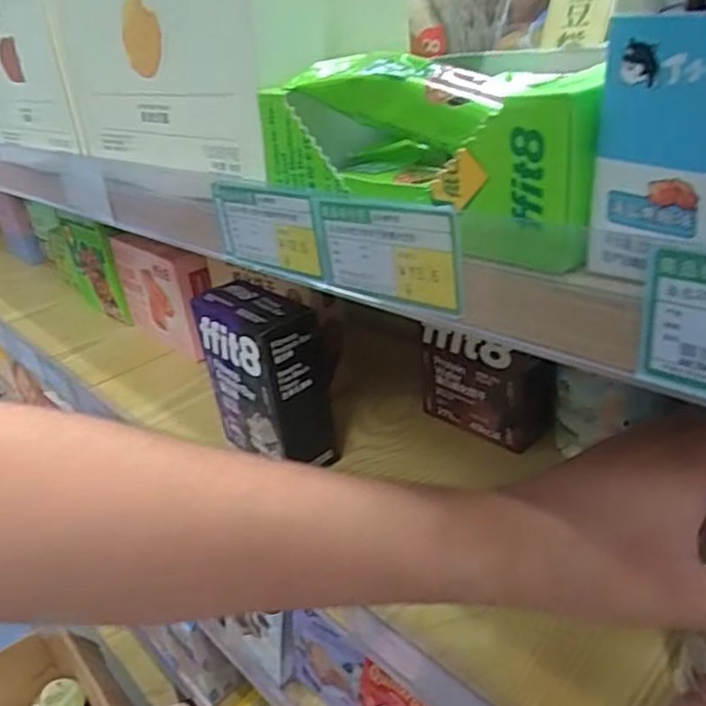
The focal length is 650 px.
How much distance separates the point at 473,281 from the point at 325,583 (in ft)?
0.431

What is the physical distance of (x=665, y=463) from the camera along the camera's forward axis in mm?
264

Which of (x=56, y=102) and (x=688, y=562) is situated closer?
(x=688, y=562)

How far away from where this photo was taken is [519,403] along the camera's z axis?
0.517 m

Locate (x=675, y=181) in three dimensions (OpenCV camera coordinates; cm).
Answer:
(8.3, -4.4, 16.8)

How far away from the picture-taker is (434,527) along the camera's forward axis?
262 millimetres

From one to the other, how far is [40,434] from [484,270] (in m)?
0.178

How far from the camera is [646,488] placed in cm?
25.7

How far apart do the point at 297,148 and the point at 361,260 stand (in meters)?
0.057

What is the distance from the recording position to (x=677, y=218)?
0.171m

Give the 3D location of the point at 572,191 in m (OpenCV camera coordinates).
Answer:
(0.064, -0.047, 0.190)

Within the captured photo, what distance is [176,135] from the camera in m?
0.350

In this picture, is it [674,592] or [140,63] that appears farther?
[140,63]

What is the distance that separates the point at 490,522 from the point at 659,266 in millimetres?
132

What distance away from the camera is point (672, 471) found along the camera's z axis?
10.26 inches

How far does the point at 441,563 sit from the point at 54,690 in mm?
1177

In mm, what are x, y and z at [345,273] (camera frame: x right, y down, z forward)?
(-3, -33, 272)

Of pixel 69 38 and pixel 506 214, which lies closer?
pixel 506 214

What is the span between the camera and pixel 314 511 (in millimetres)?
258

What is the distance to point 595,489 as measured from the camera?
0.862 feet

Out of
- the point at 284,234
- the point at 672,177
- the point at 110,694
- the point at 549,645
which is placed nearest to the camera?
the point at 672,177

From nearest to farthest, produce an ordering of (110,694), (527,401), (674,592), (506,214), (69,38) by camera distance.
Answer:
(506,214) < (674,592) < (69,38) < (527,401) < (110,694)
